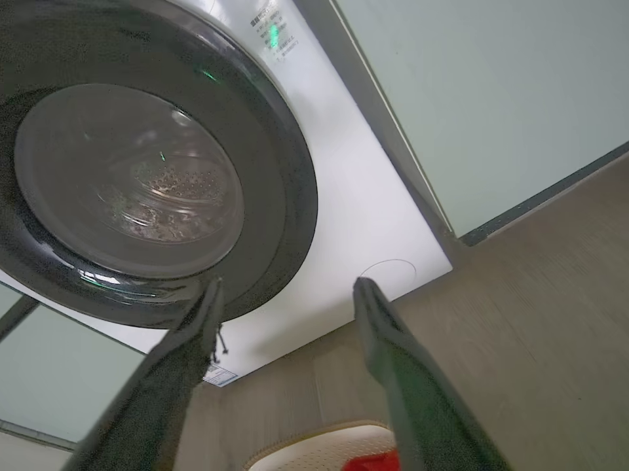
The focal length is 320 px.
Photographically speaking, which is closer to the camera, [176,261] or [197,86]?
[197,86]

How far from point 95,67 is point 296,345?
23.48 inches

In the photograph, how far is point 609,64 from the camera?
1.440 ft

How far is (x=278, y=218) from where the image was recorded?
44.7cm

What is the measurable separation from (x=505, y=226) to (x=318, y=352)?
17.27 inches

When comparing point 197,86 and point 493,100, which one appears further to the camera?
point 493,100

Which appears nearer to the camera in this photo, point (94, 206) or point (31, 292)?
point (94, 206)

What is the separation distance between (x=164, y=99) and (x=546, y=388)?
61.6 centimetres

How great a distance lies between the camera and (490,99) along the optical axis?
44.2cm

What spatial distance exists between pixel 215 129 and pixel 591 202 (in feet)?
2.052

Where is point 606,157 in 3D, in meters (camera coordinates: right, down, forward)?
(0.454, -0.121, 0.530)

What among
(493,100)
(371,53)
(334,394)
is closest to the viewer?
(371,53)

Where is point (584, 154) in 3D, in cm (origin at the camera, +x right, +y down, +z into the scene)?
(41.1, -12.4, 51.8)

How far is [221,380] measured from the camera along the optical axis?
0.750 meters

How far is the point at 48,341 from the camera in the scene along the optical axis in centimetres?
60.7

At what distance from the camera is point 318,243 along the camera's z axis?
52.7 cm

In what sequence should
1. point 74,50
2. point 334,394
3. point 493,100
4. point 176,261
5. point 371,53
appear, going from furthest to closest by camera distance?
point 334,394
point 176,261
point 493,100
point 371,53
point 74,50

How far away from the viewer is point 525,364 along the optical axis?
1.595ft

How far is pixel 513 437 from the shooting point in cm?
44.0

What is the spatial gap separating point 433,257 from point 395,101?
28.3 cm

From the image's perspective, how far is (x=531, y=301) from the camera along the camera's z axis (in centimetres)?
53.6

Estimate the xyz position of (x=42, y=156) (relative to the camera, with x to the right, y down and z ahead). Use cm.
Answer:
(-35.1, -10.3, 38.2)

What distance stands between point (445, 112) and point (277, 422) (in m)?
0.636
